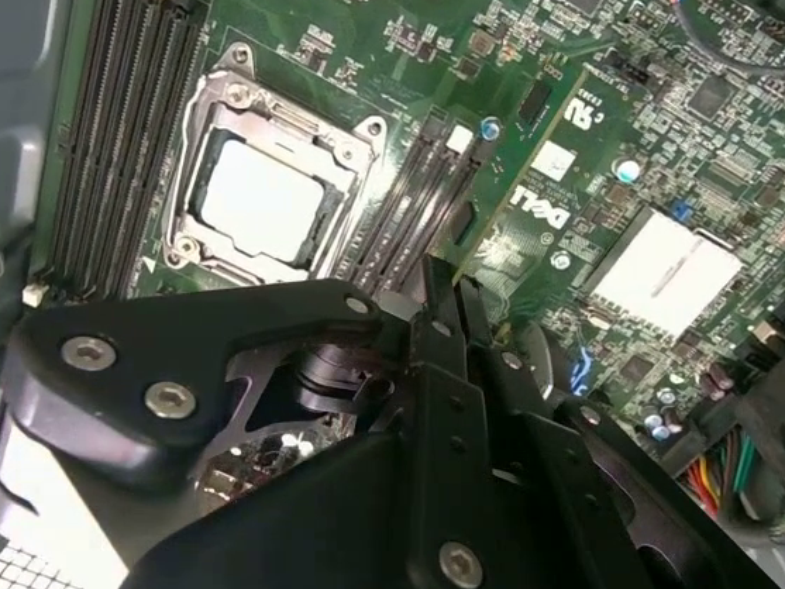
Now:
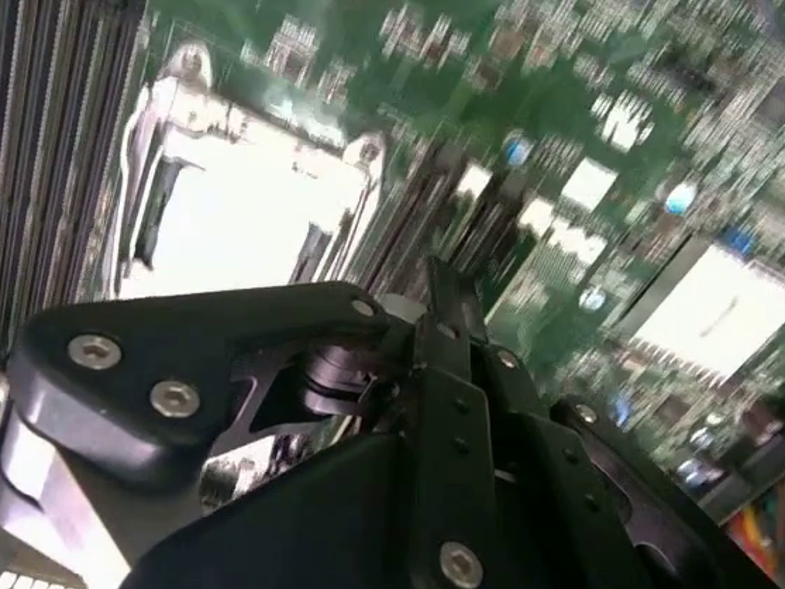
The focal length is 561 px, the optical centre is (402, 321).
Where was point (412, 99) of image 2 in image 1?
[408, 87]
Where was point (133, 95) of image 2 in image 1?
[194, 81]
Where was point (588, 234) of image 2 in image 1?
[555, 203]
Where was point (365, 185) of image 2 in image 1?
[371, 155]
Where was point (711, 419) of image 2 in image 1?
[673, 378]
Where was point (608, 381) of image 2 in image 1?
[578, 337]
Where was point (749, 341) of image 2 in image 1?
[696, 301]
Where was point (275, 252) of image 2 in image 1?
[297, 209]
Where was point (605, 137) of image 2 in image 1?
[566, 120]
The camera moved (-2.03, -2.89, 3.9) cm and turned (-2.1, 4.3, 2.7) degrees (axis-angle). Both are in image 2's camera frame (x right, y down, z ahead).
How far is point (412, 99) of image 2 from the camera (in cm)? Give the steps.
In image 1: (408, 87)
Lens distortion: small
Without the rotation = (408, 87) rotated by (2.1, -4.3, -2.7) degrees = (354, 63)
Shift in x = 354 − 412 = -58 px
Pixels from centre = 354 − 402 = -48 px
Depth = (focal length × move right − pixels from centre × move ahead) ÷ shift = (561 × (-2.03) − (-48) × 3.9) ÷ (-58) = (-1138.83 − (-187.2)) ÷ (-58) = -951.63 ÷ (-58) = 16.4 cm
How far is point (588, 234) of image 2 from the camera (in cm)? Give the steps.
In image 1: (555, 203)
Lens distortion: small
Without the rotation = (555, 203) rotated by (2.1, -4.3, -2.7) degrees = (506, 178)
Shift in x = 506 − 588 = -82 px
Pixels from centre = 506 − 402 = 104 px
Depth = (focal length × move right − pixels from centre × move ahead) ÷ shift = (561 × (-2.03) − 104 × 3.9) ÷ (-82) = (-1138.83 − 405.6) ÷ (-82) = -1544.43 ÷ (-82) = 18.8 cm
